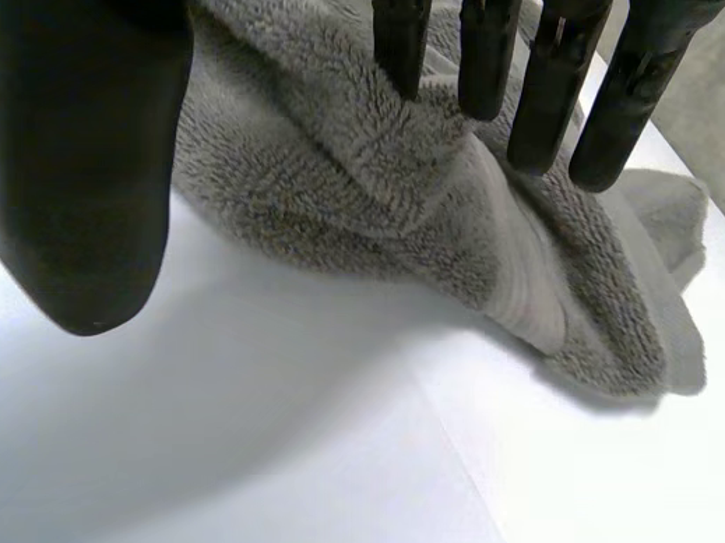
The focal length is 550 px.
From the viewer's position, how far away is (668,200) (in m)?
0.327

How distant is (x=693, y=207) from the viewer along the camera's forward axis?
0.332 m

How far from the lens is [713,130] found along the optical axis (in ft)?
1.893

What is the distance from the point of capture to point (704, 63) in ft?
1.882

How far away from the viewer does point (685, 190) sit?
329mm

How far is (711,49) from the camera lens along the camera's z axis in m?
0.566
